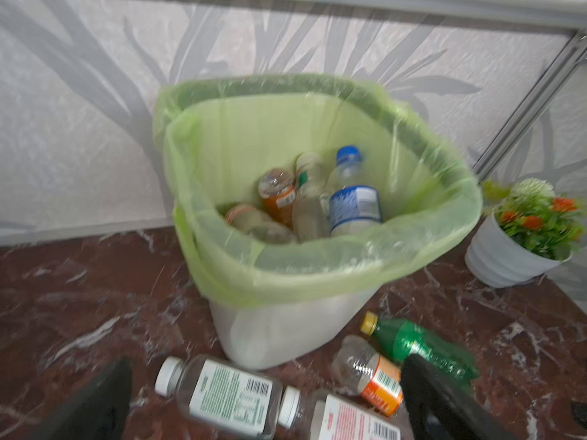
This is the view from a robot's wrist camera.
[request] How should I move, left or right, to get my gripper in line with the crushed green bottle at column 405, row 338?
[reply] right
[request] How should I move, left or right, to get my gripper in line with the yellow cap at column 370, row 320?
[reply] right
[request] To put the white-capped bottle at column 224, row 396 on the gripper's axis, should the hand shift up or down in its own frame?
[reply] down
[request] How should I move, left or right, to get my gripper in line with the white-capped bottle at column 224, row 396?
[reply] left
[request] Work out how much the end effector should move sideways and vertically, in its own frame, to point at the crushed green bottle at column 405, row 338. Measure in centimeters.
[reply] right: 20.4 cm / down: 23.8 cm
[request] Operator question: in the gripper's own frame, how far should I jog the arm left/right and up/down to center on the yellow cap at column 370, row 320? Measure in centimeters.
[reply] right: 16.3 cm / down: 23.5 cm
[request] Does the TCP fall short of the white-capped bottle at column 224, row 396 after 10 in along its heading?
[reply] no
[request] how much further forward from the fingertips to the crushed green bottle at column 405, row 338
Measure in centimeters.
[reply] ~21.8 cm
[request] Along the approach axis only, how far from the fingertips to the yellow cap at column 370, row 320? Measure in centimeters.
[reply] ~24.8 cm
